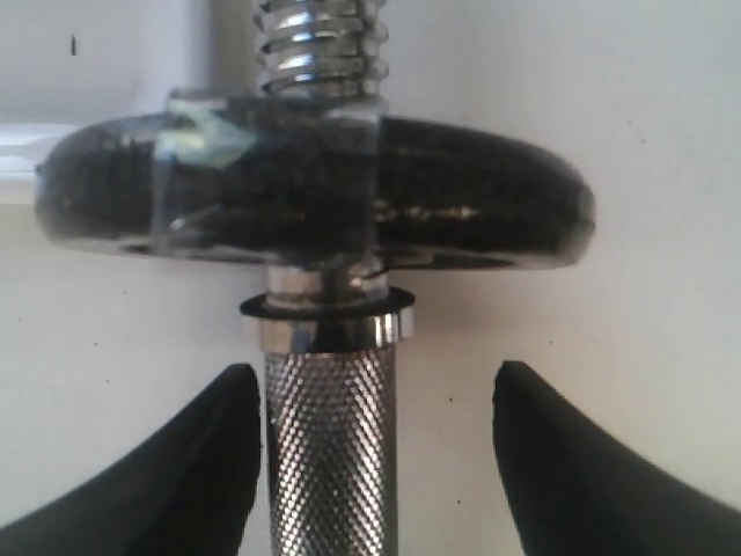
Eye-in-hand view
What's the distance between the gripper's fingertips and the knurled bar at (330,452)?
A) 11 mm
B) 23 mm
Answer: B)
